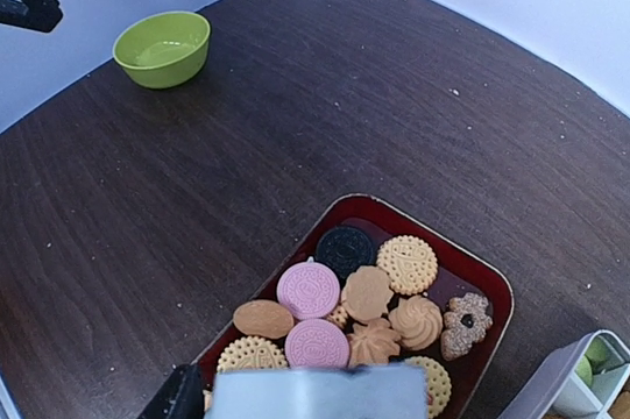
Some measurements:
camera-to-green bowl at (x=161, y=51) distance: 45.9 cm
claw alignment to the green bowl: 13.2 cm left / 3.8 cm up
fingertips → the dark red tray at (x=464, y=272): 24.0 cm
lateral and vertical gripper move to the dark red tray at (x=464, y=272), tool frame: 15.2 cm right / 9.6 cm down
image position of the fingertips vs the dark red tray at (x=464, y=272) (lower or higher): lower
